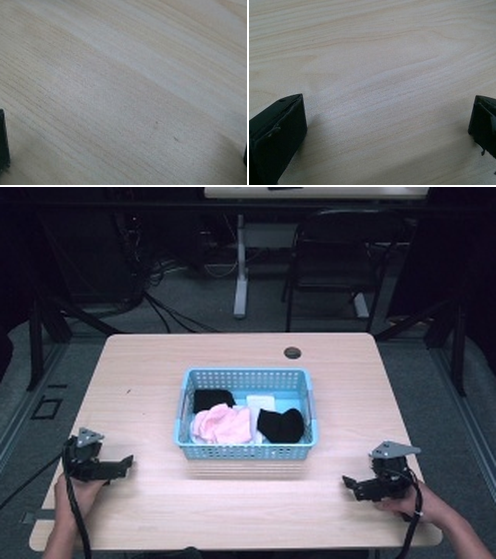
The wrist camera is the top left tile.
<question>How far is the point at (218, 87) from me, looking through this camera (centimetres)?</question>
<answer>Approximately 11.9 centimetres.</answer>
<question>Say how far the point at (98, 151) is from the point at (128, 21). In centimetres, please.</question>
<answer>7.4 centimetres</answer>
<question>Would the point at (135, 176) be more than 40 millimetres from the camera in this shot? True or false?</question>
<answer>True</answer>
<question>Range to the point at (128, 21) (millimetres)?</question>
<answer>I'd say 136 millimetres.</answer>
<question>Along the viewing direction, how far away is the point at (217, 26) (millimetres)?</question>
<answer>I'd say 139 millimetres.</answer>
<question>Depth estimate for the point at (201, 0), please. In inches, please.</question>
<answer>It's about 5.8 inches away.</answer>
